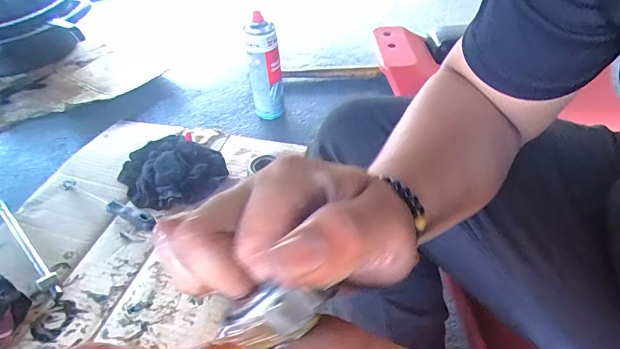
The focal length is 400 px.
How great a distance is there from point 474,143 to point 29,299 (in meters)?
0.625

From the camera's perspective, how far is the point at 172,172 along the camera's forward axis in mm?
718

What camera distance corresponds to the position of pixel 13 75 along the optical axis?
1018 mm

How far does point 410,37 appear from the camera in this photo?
0.880 metres

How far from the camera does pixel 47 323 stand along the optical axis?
556mm

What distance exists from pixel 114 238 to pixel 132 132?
0.285 metres

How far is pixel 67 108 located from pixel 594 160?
93.2 centimetres

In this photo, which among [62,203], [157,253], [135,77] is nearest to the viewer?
[157,253]

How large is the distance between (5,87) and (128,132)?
1.389 ft

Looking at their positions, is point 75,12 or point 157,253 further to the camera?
point 75,12

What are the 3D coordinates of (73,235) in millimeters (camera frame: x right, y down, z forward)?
(-385, 100, 655)

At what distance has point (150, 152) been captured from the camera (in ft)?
2.500

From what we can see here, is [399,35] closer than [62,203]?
No

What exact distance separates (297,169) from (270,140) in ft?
2.130

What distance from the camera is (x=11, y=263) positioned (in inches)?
24.26

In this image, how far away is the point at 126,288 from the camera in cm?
58.7

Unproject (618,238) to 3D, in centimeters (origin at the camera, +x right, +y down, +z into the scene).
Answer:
(24.5, 5.1, 32.1)

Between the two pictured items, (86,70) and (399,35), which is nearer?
(399,35)

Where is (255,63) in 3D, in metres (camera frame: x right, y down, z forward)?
(-0.104, -0.212, 0.769)

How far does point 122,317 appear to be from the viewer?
0.552 m

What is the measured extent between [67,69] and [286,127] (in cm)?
62.3

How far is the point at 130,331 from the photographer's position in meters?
0.538

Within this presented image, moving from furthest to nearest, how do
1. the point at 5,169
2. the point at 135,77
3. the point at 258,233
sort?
the point at 135,77 > the point at 5,169 > the point at 258,233
